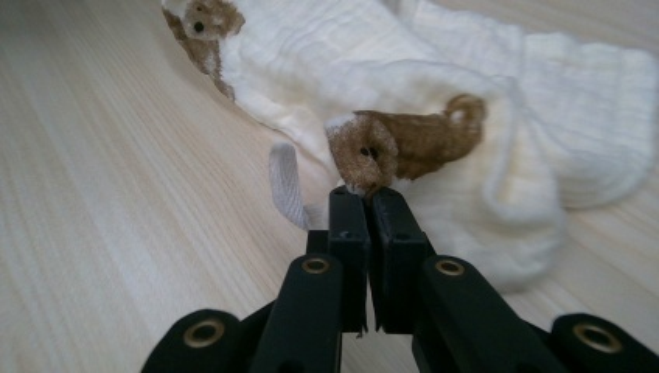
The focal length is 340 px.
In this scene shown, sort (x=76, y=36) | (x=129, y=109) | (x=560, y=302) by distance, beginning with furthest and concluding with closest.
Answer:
(x=76, y=36) > (x=129, y=109) > (x=560, y=302)

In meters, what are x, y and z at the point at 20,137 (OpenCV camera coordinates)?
(-0.153, -0.025, 0.167)

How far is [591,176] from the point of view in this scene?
137 millimetres

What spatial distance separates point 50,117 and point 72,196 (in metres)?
0.05

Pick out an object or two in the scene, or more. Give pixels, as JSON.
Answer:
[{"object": "cloth", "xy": [467, 70]}]

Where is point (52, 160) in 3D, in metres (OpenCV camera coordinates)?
(-0.132, -0.013, 0.159)

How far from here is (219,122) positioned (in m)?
0.16

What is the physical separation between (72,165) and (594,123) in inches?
9.46

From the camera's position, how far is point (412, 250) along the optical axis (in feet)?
0.24

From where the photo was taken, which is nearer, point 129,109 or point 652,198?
point 652,198

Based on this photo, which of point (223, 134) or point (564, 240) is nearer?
point (564, 240)

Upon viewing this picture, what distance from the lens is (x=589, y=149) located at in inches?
5.65

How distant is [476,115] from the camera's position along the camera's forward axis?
9.6 cm

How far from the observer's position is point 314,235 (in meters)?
0.09

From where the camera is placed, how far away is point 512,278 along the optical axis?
0.10m

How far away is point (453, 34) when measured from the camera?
0.18 m

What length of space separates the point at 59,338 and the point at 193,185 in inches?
2.87

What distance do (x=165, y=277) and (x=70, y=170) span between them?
0.08 m
